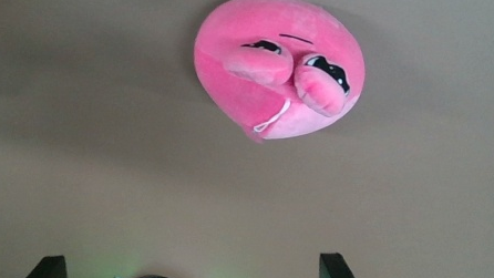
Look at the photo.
Determine the lateral and vertical displacement of the end effector required to align it with the hot-pink toy in the tool frame. Answer in millimeters.
Right by 60 mm, then up by 71 mm
How far in the gripper's pointing direction does the hot-pink toy lie beyond the fingertips? Answer in millimeters.
Around 199 mm
